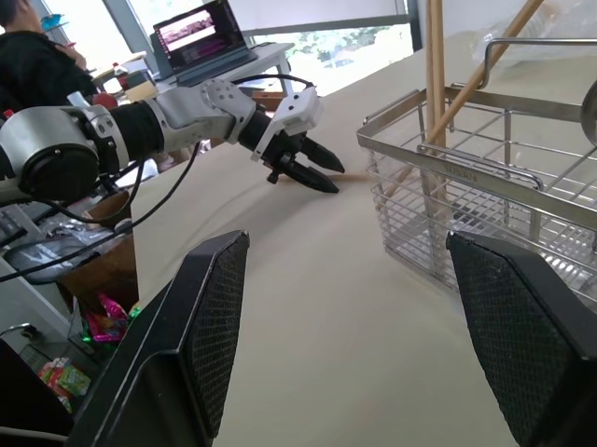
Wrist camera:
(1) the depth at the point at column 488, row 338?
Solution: 0.080 m or so.
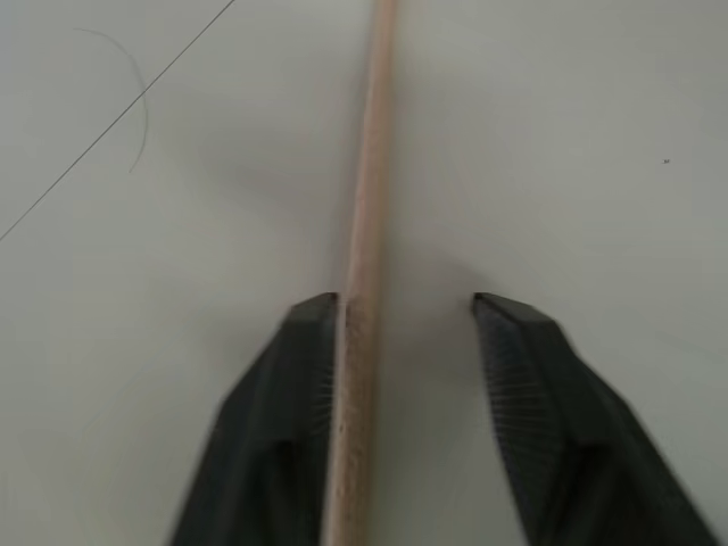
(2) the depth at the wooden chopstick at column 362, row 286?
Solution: 0.102 m or so.
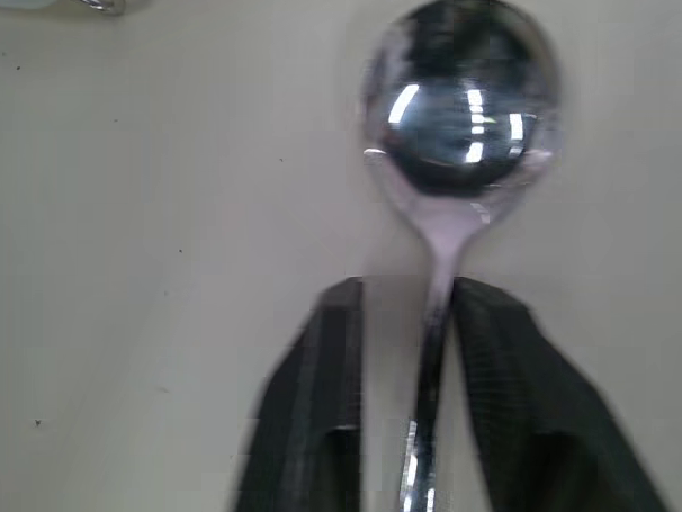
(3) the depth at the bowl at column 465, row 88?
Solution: 0.094 m or so.
